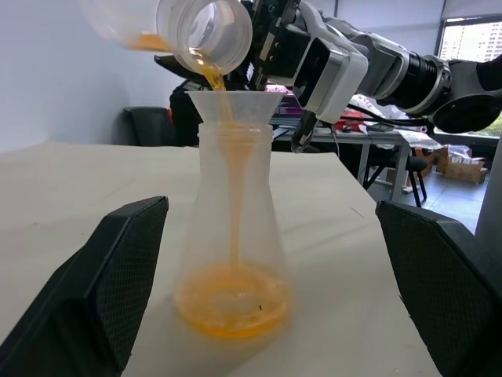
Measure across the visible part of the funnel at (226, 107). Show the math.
True span ≈ 4.2 cm
Edges: (195, 107), (276, 107)
Span in pixels = 276 − 195 = 81 px
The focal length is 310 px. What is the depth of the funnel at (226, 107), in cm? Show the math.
Distance from the camera = focal length × true span ÷ span in pixels = 310 × 4.2 ÷ 81 = 16.1 cm
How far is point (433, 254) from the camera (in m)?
0.071
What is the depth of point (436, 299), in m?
0.070
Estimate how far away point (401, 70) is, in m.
0.281
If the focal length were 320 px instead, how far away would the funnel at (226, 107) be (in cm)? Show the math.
Distance from the camera = focal length × true span ÷ span in pixels = 320 × 4.2 ÷ 81 = 16.6 cm
